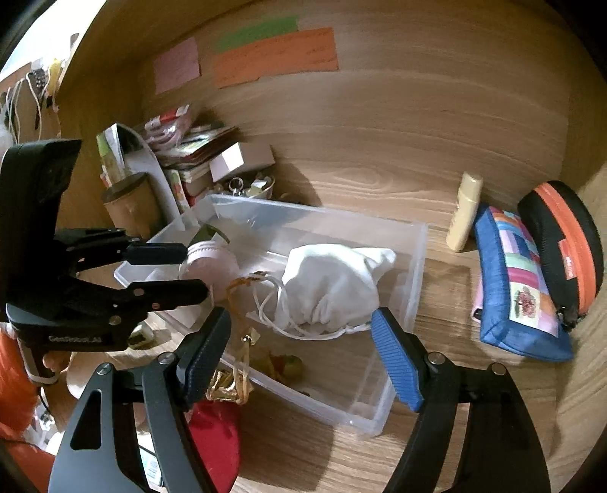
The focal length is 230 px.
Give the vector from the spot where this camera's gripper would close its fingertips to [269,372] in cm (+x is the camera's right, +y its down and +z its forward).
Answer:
(-2.3, 5.2, 2.6)

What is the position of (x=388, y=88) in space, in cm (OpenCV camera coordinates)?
(10.7, -19.8, 21.7)

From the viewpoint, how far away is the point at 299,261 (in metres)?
0.204

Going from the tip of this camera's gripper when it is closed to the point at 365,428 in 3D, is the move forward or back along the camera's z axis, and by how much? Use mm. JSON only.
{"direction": "back", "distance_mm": 52}

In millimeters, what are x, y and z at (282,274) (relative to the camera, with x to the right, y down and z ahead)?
(-20, 25, 265)

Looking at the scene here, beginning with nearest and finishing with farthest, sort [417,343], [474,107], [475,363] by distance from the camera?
1. [417,343]
2. [475,363]
3. [474,107]

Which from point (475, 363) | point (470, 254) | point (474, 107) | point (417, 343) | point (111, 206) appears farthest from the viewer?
point (111, 206)

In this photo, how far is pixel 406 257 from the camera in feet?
0.680

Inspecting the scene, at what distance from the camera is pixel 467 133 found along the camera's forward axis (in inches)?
7.95

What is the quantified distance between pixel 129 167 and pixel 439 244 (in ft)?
1.778

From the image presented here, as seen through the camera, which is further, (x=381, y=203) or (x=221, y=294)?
(x=381, y=203)

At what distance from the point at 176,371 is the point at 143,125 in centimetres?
44.9

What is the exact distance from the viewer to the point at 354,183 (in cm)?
32.4

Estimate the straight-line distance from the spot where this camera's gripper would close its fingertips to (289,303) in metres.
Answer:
0.045

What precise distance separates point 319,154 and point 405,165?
4.84 inches

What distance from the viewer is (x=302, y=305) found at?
168 millimetres

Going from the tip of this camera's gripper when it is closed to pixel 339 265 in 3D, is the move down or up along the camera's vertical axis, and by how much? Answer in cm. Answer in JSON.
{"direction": "up", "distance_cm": 2.6}

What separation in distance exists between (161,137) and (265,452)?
42.4 cm

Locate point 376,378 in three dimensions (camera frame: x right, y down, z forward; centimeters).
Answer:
(6.2, 10.1, 16.1)

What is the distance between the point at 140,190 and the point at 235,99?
21.0 cm

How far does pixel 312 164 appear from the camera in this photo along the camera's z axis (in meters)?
0.334

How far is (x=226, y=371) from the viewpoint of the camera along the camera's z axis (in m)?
0.139

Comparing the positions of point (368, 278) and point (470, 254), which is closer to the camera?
point (368, 278)

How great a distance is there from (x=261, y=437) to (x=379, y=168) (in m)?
0.329

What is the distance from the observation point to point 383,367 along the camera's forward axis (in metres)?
0.168

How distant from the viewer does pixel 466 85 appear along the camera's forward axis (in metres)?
0.165

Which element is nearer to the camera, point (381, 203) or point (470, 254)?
point (470, 254)
